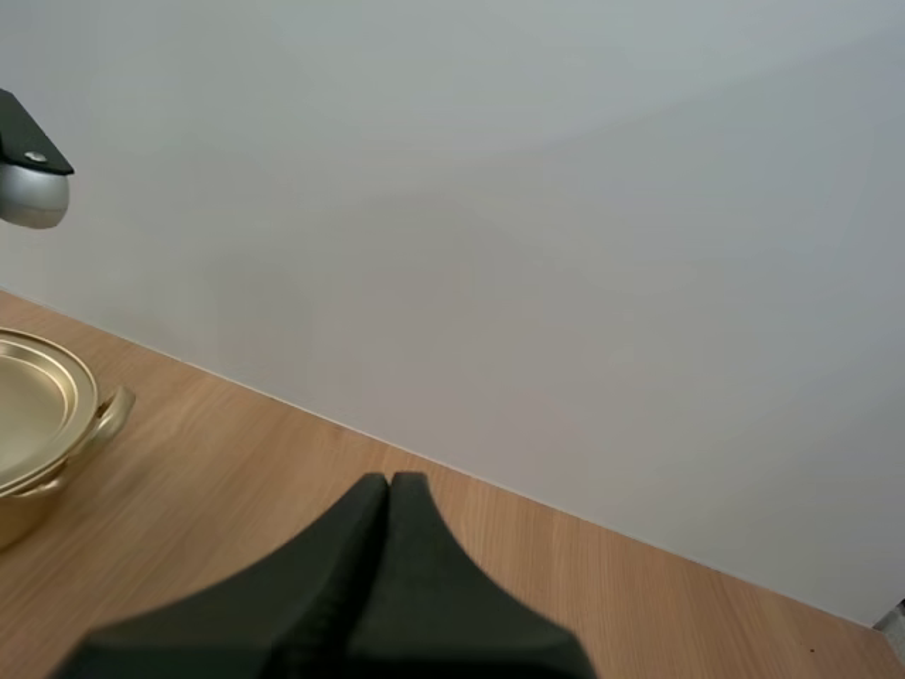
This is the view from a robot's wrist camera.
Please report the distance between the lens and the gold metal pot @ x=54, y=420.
0.335 m

